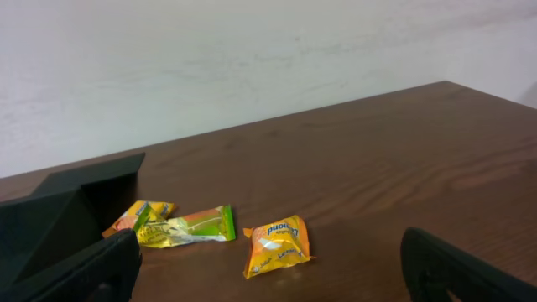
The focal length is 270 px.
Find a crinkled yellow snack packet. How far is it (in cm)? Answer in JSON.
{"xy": [280, 243], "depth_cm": 26.4}
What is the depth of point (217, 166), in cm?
48.0
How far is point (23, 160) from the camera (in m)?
0.59
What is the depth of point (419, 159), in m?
0.41
